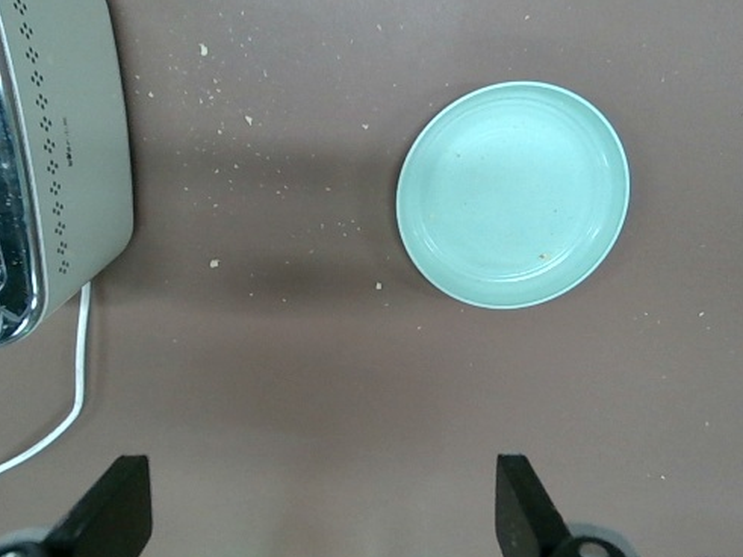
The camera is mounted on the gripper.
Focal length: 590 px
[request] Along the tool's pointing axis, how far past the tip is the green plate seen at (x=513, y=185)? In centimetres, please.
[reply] 35.8 cm
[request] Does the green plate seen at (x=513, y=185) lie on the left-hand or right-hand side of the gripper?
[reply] right
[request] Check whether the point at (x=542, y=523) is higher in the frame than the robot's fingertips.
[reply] no
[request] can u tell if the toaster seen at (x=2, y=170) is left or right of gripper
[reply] left
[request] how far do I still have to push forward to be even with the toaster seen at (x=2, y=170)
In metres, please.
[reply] 0.167 m
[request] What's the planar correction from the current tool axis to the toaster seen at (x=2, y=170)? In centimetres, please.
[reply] left 19.0 cm, then up 9.0 cm
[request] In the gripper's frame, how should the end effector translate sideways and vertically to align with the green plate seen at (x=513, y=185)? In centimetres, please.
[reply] right 14.2 cm, then up 8.4 cm
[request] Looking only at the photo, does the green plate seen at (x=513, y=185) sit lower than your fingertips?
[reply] no
